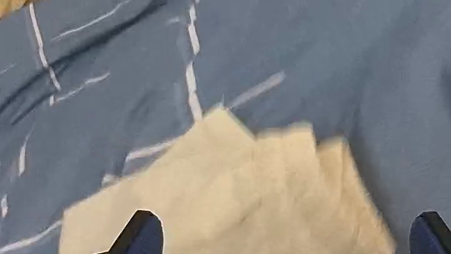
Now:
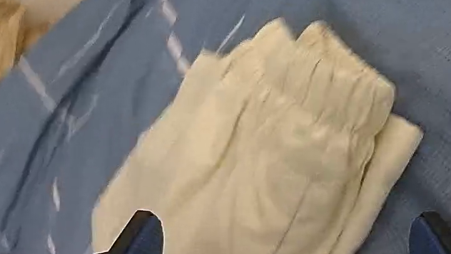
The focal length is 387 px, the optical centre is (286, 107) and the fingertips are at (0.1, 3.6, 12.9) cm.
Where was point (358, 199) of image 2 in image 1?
out of view
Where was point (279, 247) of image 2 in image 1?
out of view
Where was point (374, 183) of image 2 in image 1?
out of view
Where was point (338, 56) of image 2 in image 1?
[352, 198]
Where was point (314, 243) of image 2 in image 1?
out of view
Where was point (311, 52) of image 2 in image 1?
[336, 189]
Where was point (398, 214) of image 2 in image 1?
out of view
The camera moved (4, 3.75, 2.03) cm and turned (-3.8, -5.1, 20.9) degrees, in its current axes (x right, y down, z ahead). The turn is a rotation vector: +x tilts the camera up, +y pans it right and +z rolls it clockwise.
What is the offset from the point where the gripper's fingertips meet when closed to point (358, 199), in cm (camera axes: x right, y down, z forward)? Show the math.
Same point in image 1: out of view, so can't triangulate
Depth by eye ≈ 13.0 cm
Right of the camera = (x − centre x) × depth ÷ focal length = (358 − 286) × 13.0 ÷ 387 = 2.4 cm
Down from the camera = (y − centre y) × depth ÷ focal length = (199 − 107) × 13.0 ÷ 387 = 3.1 cm
Offset = (right, down, depth) − fingertips = (2.4, 3.1, 13.0) − (0.1, 3.6, 12.9) = (2.3, -0.5, 0.1) cm
If I closed now, would that point be between the fingertips? maybe
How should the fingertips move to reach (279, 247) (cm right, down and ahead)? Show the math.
Same point in image 1: out of view, so can't triangulate
Depth by eye ≈ 13.2 cm
Right of the camera ≈ -0.2 cm
Down from the camera ≈ 5.0 cm
Offset = (right, down, depth) − fingertips = (-0.2, 5.0, 13.2) − (0.1, 3.6, 12.9) = (-0.3, 1.4, 0.3) cm
If I closed now, would that point be between the fingertips? maybe
